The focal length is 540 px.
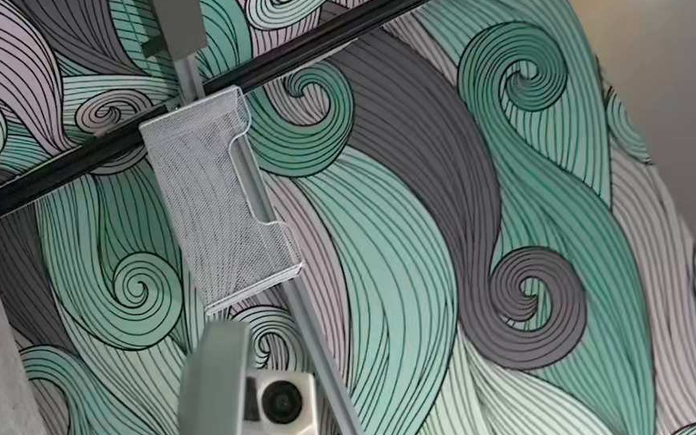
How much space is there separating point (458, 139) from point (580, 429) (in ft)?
1.370

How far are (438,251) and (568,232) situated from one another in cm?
17.6

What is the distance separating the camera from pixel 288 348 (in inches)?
31.25

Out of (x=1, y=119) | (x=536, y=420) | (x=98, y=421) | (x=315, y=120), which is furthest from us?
(x=315, y=120)

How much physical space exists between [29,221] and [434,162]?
2.090ft

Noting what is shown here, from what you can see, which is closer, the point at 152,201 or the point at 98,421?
the point at 98,421

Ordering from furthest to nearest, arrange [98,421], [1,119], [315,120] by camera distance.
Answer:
[315,120]
[98,421]
[1,119]

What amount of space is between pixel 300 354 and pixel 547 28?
568mm

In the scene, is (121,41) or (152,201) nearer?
(121,41)

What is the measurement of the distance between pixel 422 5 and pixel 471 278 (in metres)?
0.395

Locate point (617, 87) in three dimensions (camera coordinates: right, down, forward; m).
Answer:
(0.357, -0.157, 0.930)

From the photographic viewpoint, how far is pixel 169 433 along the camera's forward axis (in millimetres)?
744

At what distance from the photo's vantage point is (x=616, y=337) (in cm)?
84.4

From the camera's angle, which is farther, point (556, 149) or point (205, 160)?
point (556, 149)

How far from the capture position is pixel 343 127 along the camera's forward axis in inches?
34.66

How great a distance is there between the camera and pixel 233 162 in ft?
2.596

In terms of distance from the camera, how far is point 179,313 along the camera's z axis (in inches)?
31.12

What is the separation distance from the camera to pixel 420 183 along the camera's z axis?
0.872 metres

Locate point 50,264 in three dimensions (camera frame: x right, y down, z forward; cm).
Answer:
(-47.1, 6.3, 77.8)

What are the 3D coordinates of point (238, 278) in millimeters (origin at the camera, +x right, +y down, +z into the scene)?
(-153, 80, 745)

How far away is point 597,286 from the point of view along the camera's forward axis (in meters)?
0.859

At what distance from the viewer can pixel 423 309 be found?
0.827 meters

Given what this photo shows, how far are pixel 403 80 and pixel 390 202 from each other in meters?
0.176
